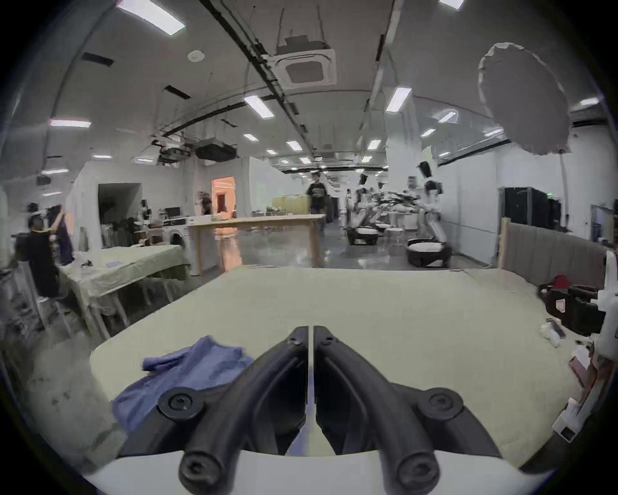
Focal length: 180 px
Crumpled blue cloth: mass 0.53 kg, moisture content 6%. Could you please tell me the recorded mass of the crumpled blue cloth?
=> 0.53 kg.
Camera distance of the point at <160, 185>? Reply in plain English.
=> The distance between the camera and the point at <160, 185> comes out to 17.3 feet.
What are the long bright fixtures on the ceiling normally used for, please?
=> Lighting the room.
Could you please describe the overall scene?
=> This is a large, bright indoor workspace with white walls, ceiling lights and exposed ducts, seen past a dark gripper. A wide, pale-covered surface fills the foreground, with some crumpled fabric lying on it. Tables, people and robot-like machines can be seen further back.
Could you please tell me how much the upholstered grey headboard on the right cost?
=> I'm afraid the photo can't tell me what it cost.
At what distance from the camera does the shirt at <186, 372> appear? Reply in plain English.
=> From the lens, the shirt at <186, 372> is about 1.1 feet away.
